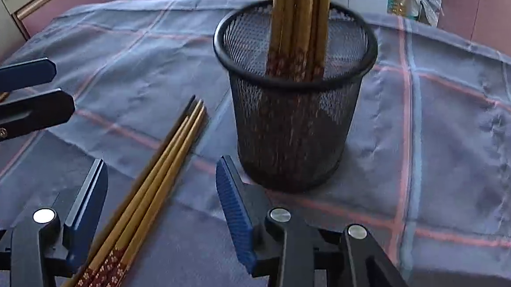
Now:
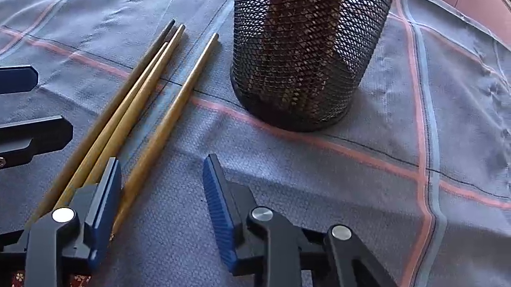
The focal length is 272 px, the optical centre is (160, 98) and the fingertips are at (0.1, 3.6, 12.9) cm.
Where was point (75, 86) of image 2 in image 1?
[115, 154]
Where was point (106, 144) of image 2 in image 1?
[138, 205]
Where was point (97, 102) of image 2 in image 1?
[133, 169]
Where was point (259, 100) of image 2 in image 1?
[257, 169]
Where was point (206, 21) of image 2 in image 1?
[221, 93]
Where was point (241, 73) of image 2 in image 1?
[242, 148]
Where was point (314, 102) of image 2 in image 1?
[298, 172]
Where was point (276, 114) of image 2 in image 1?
[271, 180]
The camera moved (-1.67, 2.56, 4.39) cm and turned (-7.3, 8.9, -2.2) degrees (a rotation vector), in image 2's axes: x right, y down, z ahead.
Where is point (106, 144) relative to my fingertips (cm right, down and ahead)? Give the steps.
Same point in image 1: (138, 205)
Lens distortion: too large to triangulate
Depth by eye ≈ 13.9 cm
Right of the camera = (x - centre x) · depth / focal length = (106 - 160) · 13.9 / 272 = -2.8 cm
Down from the camera = (y - centre y) · depth / focal length = (144 - 98) · 13.9 / 272 = 2.4 cm
From the fingertips = (right, down, depth) - fingertips = (-2.8, 2.4, 13.9) - (0.1, 3.6, 12.9) = (-2.9, -1.2, 1.0) cm
Between the fingers? maybe
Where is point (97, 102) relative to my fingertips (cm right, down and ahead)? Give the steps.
Same point in image 1: (133, 169)
Lens distortion: small
Corrected for the turn = (133, 169) rotated by (7.3, -8.9, 2.2) degrees = (88, 133)
Parallax in y = 133 - 102 = 31 px
Pixels from centre = 133 - 98 = 35 px
Depth = (focal length · move down - pixels from centre · move ahead) / parallax = (272 · 2.56 - 35 · 4.39) / 31 = (696.32 - 153.65) / 31 = 542.67 / 31 = 17.5 cm
Right of the camera = (x - centre x) · depth / focal length = (97 - 160) · 17.5 / 272 = -4.1 cm
Down from the camera = (y - centre y) · depth / focal length = (102 - 98) · 17.5 / 272 = 0.3 cm
From the fingertips = (right, down, depth) - fingertips = (-4.1, 0.3, 17.5) - (0.1, 3.6, 12.9) = (-4.2, -3.3, 4.6) cm
Between the fingers? no
